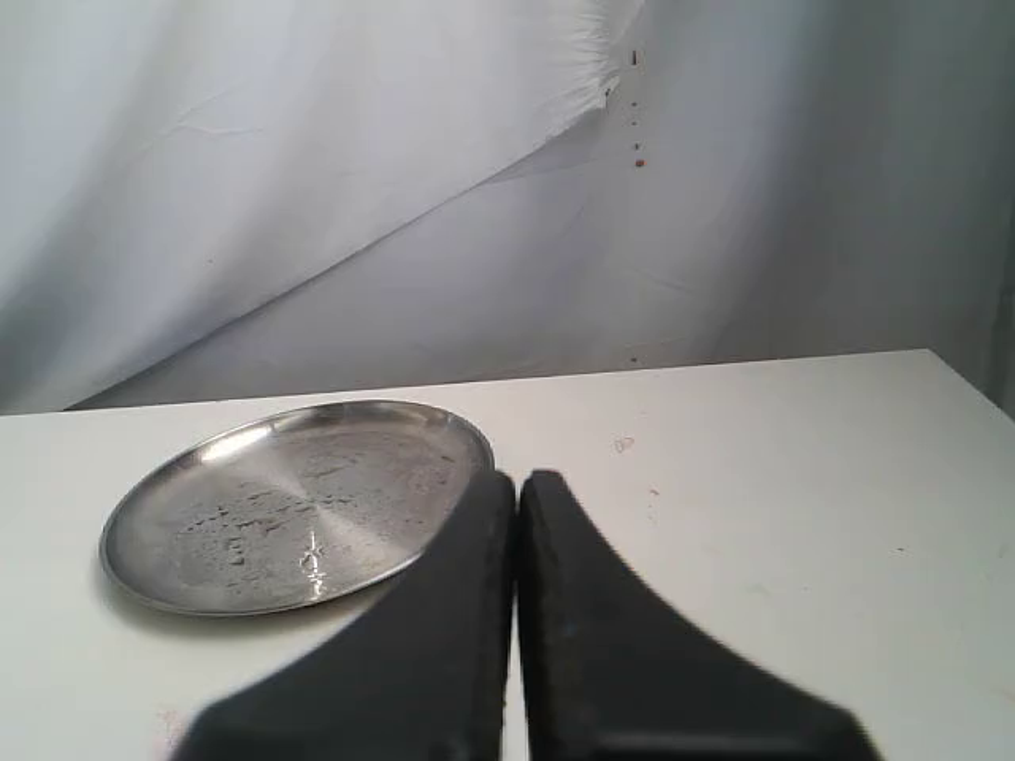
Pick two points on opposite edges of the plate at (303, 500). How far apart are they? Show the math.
Real size ≈ 25.6 cm
Edges: (108, 572), (487, 446)
Size in pixels = sqrt((487 - 108)^2 + (572 - 446)^2) = 399 px
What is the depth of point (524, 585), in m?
0.100
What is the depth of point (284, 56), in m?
0.827
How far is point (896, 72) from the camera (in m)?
0.821
